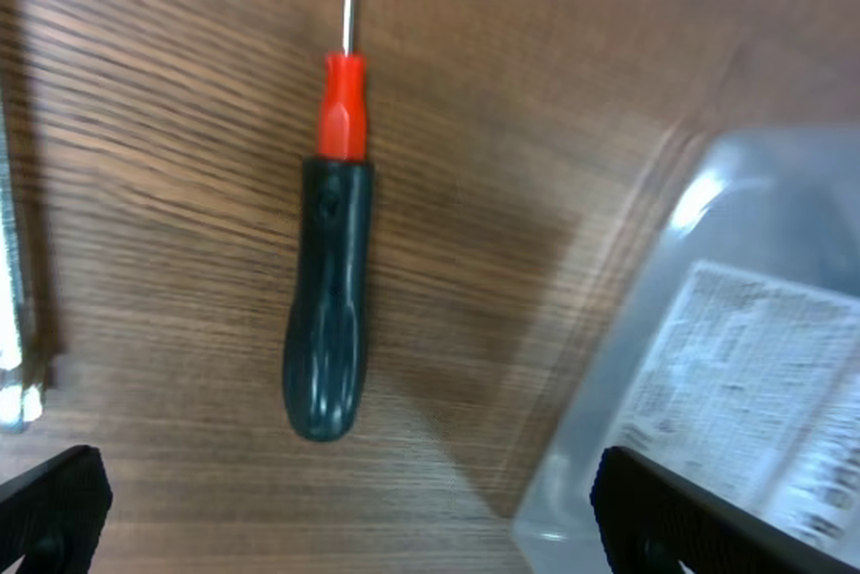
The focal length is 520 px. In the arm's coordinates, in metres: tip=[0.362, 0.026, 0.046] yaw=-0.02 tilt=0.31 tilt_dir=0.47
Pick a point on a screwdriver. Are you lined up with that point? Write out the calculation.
Screwdriver: at (327, 329)
Going straight down, the gripper lands at: (308, 371)
Error right in the picture ~ 0.006 m
Error up in the picture ~ 0.011 m
Picture right, in the arm's axes = (cos(yaw), sin(yaw)) = (cos(-0.02), sin(-0.02)) = (1.000, -0.020)
Picture up, in the arm's axes = (-sin(yaw), cos(yaw)) = (0.020, 1.000)
Move = error right * picture right + error up * picture up = 0.006 * (1.000, -0.020) + 0.011 * (0.020, 1.000) = (0.006, 0.011) m
Goal = tip + move = (0.362, 0.026) + (0.006, 0.011) = (0.368, 0.037) m
Length of the move = sqrt(0.006**2 + 0.011**2) = 0.013 m
Lined up (within 0.02 m)? 0.013 < 0.02, so yes
